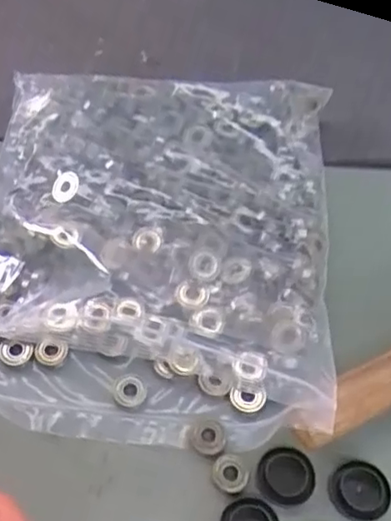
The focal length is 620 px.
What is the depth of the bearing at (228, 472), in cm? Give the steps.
Edge pixels: (230, 454), (230, 494)
Physical size ≈ 2.3 cm
Size in the image = 494 − 454 = 40 px
Depth = focal length × physical size / size in the image = 620 × 2.3 / 40 = 35.6 cm
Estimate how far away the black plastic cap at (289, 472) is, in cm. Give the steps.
Edge pixels: (256, 476), (315, 476)
Physical size ≈ 3.3 cm
Size in the image = 315 − 256 = 59 px
Depth = focal length × physical size / size in the image = 620 × 3.3 / 59 = 34.7 cm
